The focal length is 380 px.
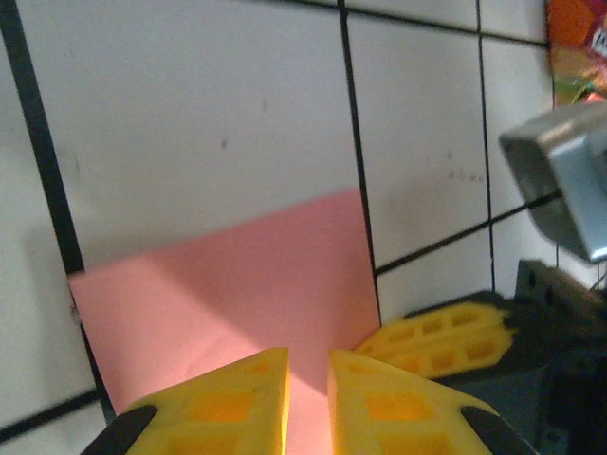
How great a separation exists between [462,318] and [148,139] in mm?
123

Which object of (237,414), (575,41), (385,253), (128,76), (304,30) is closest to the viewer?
(237,414)

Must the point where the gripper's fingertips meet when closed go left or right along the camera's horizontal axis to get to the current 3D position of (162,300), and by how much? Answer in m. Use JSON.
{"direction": "left", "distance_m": 0.039}

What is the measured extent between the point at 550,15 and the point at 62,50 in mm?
279

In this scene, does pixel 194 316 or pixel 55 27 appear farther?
pixel 194 316

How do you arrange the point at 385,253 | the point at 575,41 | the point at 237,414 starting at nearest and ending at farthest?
the point at 237,414 → the point at 385,253 → the point at 575,41

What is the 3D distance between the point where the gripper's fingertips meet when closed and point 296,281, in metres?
0.039

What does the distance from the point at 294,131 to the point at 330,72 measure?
0.028 meters

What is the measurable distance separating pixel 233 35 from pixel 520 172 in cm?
10.3

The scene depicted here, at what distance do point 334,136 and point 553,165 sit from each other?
6.8cm

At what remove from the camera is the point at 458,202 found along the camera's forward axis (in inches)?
7.43

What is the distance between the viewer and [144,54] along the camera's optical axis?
94 mm

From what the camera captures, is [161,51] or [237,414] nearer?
[237,414]

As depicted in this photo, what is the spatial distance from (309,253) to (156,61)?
0.074 meters

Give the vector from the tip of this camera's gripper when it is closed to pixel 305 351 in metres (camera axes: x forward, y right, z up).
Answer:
(0.039, 0.000, -0.009)

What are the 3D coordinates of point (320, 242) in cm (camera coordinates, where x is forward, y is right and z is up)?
(13.4, 0.7, -0.4)

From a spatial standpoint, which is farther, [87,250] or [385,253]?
[385,253]

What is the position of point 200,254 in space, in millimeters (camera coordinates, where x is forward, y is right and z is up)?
(107, -29, -7)

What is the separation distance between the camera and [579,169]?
0.096 m

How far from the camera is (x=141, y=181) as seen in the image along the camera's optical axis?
96 millimetres

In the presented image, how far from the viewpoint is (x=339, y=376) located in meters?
0.074

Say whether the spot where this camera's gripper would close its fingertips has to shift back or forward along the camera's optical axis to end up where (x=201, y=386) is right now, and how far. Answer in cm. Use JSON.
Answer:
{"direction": "back", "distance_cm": 2.3}

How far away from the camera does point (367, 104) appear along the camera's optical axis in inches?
5.69

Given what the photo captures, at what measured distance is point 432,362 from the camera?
122 millimetres

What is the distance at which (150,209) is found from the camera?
9.7 centimetres

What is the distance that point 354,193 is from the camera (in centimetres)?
14.3

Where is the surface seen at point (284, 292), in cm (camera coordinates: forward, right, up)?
(12.5, -0.6, -2.1)
